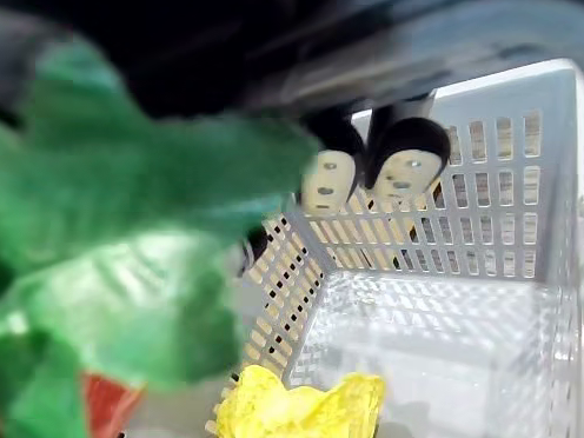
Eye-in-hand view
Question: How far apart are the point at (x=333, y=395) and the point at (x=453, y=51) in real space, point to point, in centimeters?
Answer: 25.4 cm

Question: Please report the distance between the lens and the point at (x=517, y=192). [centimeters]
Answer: 26.1 cm

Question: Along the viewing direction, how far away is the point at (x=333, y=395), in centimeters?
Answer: 26.1 cm

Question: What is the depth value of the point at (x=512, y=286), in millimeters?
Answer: 331 mm

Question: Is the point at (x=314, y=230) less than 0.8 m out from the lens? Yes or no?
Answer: yes

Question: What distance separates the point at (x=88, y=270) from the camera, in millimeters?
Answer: 74 mm

